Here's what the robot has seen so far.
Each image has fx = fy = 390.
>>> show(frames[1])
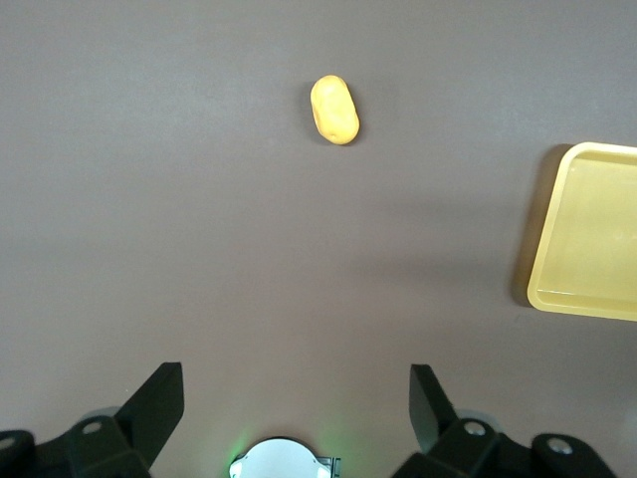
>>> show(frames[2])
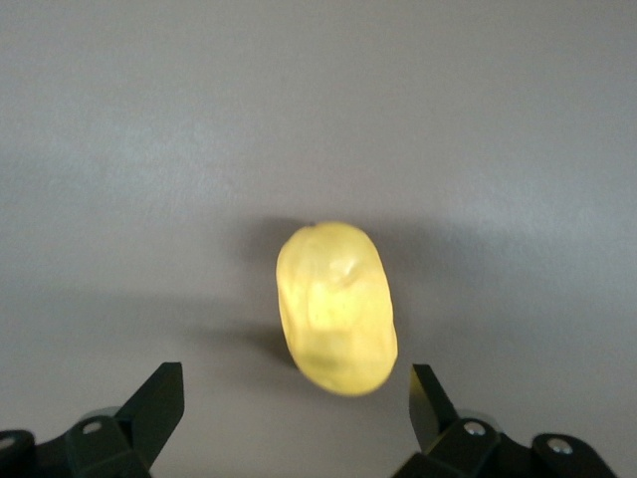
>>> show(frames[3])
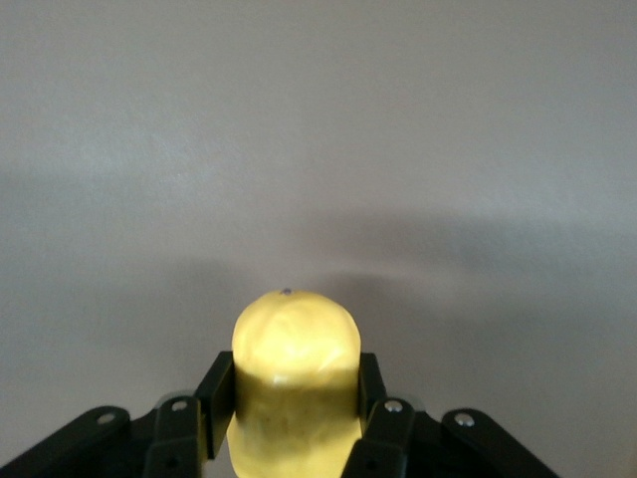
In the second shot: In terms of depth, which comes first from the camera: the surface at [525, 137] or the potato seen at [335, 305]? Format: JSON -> {"value": "potato seen at [335, 305]"}
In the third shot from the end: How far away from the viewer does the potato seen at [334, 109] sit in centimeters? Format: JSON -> {"value_cm": 51.3}
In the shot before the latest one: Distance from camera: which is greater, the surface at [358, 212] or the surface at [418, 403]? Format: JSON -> {"value": "surface at [358, 212]"}
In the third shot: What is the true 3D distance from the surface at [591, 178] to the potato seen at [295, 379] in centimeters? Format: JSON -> {"value_cm": 23.1}
